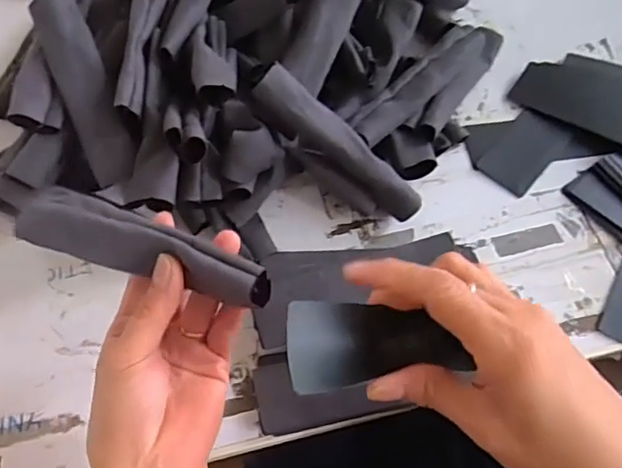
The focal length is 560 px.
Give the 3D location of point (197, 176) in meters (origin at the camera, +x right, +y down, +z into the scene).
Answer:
(-0.083, -0.042, 0.408)

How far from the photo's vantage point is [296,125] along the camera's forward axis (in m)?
0.407

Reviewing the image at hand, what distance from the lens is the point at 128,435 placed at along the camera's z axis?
0.907 ft

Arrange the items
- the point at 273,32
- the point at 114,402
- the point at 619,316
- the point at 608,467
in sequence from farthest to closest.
the point at 273,32
the point at 619,316
the point at 114,402
the point at 608,467

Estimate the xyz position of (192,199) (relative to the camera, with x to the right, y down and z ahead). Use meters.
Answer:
(-0.087, -0.025, 0.409)

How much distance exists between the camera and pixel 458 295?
0.830 feet

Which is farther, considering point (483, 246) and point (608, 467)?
point (483, 246)

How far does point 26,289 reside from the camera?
42.2 cm

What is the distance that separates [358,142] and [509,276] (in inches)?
5.93

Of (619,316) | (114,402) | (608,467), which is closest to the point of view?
(608,467)

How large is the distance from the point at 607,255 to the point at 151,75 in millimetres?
366

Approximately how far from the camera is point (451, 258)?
0.976 ft

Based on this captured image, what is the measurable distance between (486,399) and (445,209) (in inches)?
8.37

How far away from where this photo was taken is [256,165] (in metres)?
0.410

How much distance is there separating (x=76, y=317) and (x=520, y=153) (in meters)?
0.375

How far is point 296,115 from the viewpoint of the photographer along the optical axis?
0.404 metres

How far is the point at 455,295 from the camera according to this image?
0.832 feet

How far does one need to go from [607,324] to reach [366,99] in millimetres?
247

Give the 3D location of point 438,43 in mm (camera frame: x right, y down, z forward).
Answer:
(111, -166, 502)

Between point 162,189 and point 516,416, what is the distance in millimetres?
261

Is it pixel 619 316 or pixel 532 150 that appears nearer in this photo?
pixel 619 316

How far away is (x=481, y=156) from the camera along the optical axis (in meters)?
0.473

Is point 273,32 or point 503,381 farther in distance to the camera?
point 273,32
